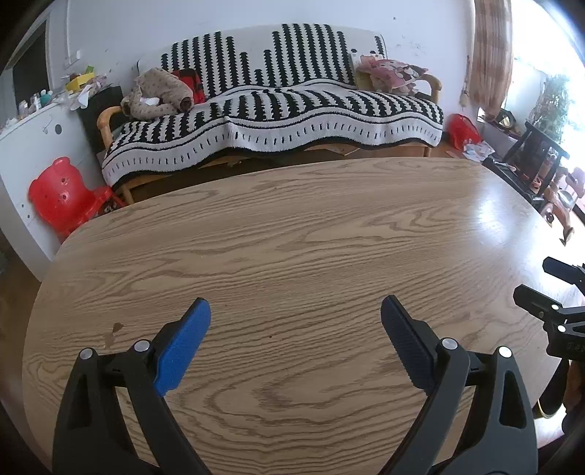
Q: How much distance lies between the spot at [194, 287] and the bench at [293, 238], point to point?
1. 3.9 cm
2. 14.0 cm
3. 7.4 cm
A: 2
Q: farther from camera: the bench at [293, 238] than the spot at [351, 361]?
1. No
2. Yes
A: 2
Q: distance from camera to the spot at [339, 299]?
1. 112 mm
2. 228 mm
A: 2
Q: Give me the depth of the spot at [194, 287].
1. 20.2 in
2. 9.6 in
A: 2
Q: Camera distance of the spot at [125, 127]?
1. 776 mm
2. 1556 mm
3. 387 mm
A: 1
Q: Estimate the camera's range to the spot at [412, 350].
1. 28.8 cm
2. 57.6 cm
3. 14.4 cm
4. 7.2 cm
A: 4
